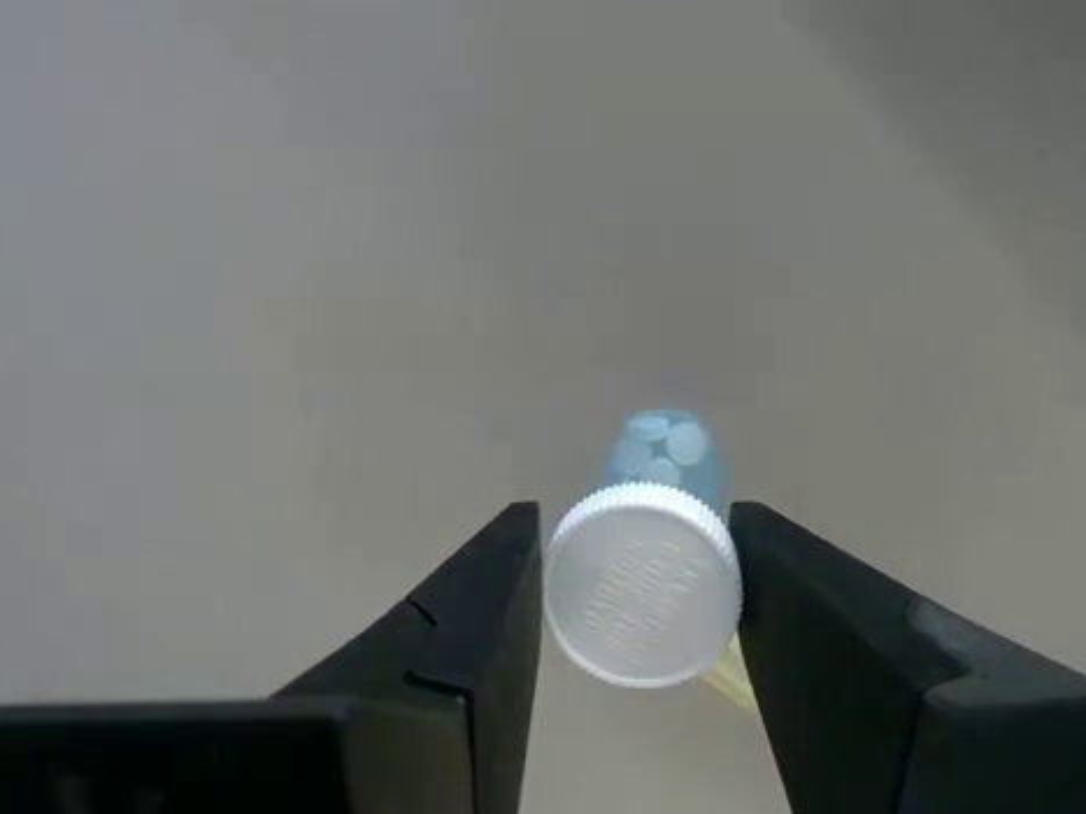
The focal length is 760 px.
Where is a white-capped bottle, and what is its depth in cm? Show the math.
Location: (645, 577)
Edges: (546, 567), (739, 554)
Span in pixels = √((739 - 546)² + (567 - 554)²) = 193 px
Real span ≈ 2.3 cm
Distance from the camera = focal length × real span / span in pixels = 760 × 2.3 / 193 = 9.1 cm
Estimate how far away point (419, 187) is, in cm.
17.1
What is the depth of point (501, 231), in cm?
17.1
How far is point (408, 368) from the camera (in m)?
0.18
